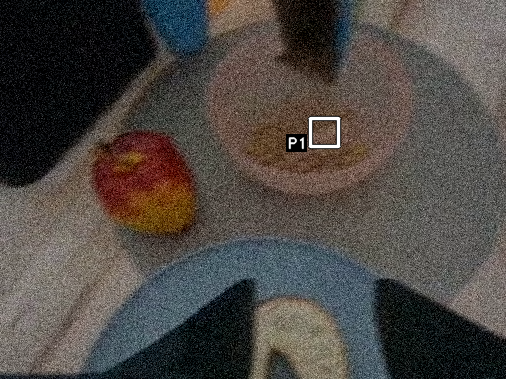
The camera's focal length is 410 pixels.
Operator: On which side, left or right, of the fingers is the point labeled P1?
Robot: right
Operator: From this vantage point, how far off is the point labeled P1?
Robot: approximately 407 mm
